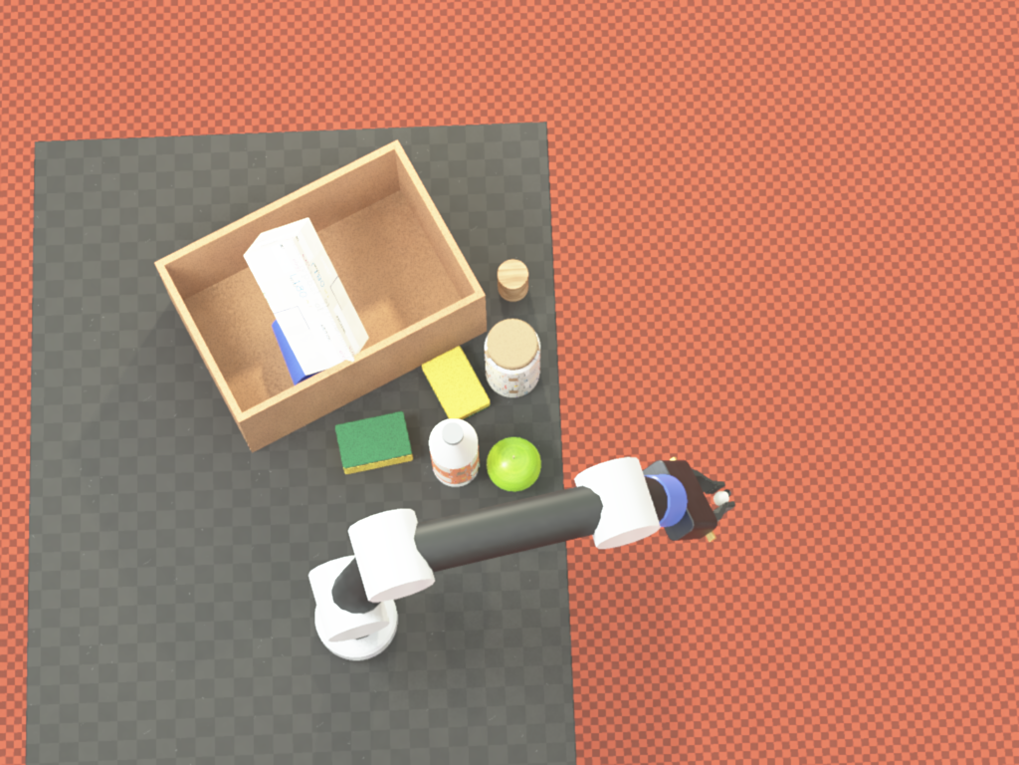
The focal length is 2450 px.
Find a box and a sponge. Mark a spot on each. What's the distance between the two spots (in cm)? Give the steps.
Box: at (306, 296), depth ≈ 332.2 cm
Sponge: at (456, 384), depth ≈ 349.5 cm
Gap in the image plane ≈ 23.2 cm
Depth gap = 349.5 - 332.2 = 17.3 cm
Distance = √(gap in the image plane² + depth gap²) = √(23.2² + 17.3²) = 28.9 cm
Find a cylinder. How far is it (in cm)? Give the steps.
Location: (512, 280)
Edges: (512, 260), (512, 301)
Size in pixels = 301 - 260 = 41 px
Actual size ≈ 6.1 cm
Distance from the camera = focal length · actual size / size in pixels = 2450 · 6.1 / 41 = 364.5 cm
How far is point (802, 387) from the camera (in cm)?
441.7
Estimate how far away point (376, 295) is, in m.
3.556
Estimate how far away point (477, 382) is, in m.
3.497
